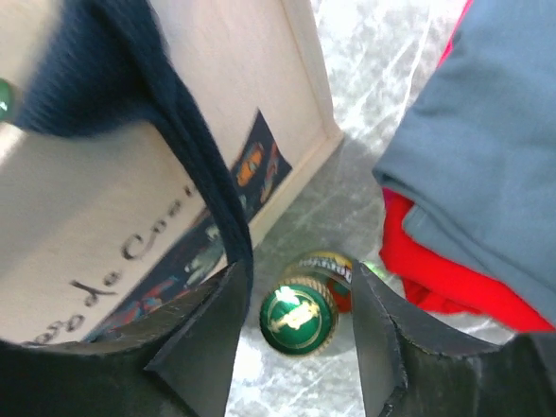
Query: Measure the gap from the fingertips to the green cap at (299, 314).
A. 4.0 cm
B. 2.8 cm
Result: B
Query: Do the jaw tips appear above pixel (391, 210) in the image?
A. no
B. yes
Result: A
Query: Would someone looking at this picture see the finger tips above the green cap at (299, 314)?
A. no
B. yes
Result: B
